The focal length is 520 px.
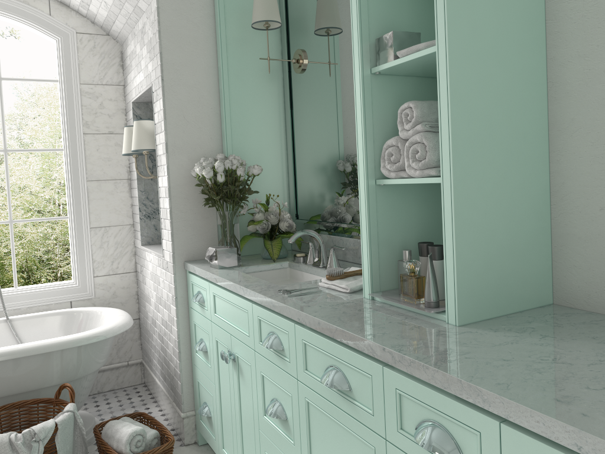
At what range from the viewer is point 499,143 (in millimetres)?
1652

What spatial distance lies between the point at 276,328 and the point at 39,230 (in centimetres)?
762

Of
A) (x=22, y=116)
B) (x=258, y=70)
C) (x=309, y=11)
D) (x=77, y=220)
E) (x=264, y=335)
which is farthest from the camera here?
(x=22, y=116)

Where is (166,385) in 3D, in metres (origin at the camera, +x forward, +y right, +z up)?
(3.55, -0.92, -1.23)

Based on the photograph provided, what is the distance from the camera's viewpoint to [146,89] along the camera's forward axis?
3.47m

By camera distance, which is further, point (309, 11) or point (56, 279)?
point (56, 279)

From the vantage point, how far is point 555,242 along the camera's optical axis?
5.80 ft

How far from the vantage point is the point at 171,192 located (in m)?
3.16

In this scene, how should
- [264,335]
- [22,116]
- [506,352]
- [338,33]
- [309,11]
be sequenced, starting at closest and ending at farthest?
[506,352], [264,335], [338,33], [309,11], [22,116]

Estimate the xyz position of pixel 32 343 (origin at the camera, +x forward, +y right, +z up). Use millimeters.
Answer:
(2960, -1528, -784)

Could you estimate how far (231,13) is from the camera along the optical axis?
3.26m

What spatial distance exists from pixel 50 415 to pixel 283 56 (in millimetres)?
2513

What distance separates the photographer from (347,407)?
1637mm

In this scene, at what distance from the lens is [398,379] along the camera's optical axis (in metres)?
1.40

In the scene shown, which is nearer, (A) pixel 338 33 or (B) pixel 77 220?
(A) pixel 338 33

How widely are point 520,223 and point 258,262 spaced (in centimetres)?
166

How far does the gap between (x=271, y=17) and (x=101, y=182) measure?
6.51ft

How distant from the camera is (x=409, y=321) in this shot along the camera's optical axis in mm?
1669

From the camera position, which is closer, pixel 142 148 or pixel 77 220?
pixel 142 148

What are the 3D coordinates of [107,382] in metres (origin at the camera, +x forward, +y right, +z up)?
(4.16, -1.55, -1.41)

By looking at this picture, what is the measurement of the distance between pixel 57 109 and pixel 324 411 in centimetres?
824

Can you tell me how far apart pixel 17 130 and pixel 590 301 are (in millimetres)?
8702

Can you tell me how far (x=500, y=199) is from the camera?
1.66 meters
